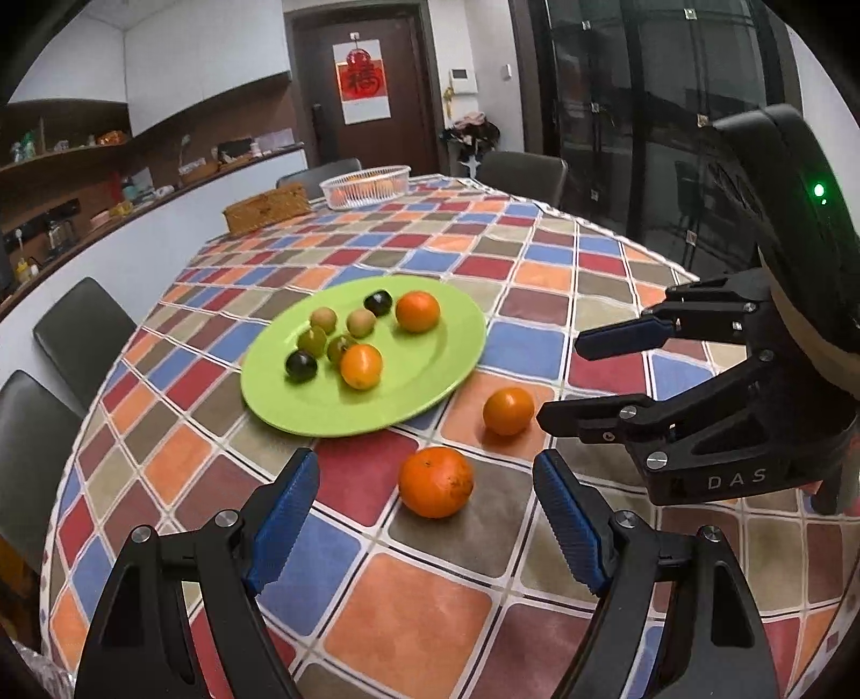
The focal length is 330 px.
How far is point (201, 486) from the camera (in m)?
0.196
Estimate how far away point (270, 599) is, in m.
0.135
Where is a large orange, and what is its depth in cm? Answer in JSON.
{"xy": [437, 482], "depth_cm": 15.6}
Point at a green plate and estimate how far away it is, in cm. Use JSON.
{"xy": [422, 367], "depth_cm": 26.2}
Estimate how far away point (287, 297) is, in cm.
41.0
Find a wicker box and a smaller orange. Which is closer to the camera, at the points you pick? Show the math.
Wicker box: at (279, 205), depth ≈ 80.2 cm
Smaller orange: at (509, 411), depth ≈ 19.6 cm
Comparison: 19.6 < 80.2
Closer to the camera: smaller orange
